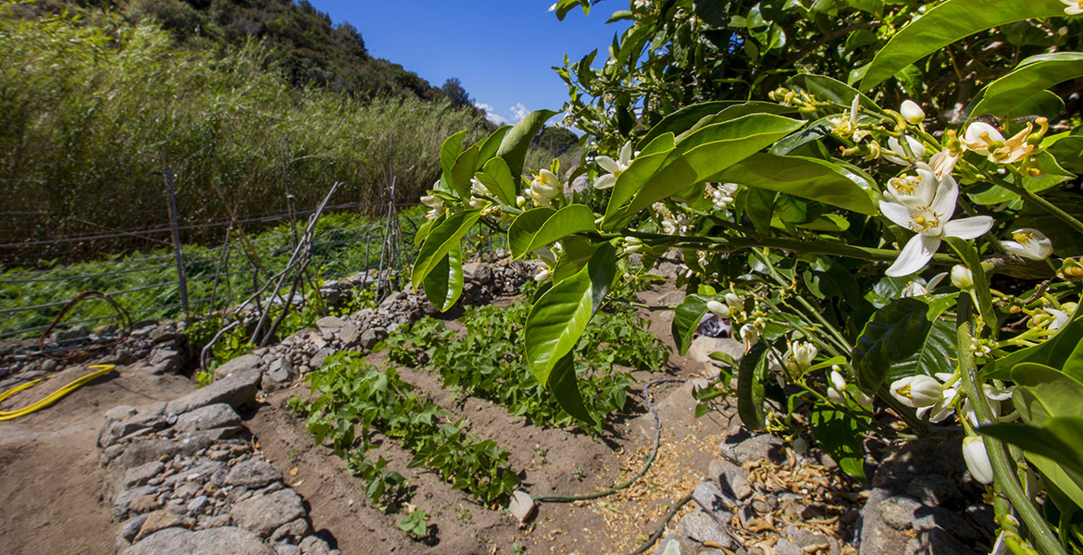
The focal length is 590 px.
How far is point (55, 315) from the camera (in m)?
4.153
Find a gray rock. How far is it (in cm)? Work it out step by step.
Pixel: (220, 393)
Endpoints: (166, 409), (259, 381)
Span in the image = sqrt((259 - 166)**2 + (409 - 381)**2) = 97 px
True span ~ 49.2 cm
Distance = focal length * true span / span in the image = 590 * 49.2 / 97 = 299.3 cm
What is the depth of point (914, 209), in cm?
80.2
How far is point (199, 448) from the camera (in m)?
2.569
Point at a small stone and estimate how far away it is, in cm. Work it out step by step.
Pixel: (267, 511)
Endpoints: (233, 519), (301, 504)
Span in the image = sqrt((301 - 233)**2 + (519 - 504)**2) = 70 px
True span ~ 26.3 cm
Distance = focal length * true span / span in the image = 590 * 26.3 / 70 = 221.7 cm
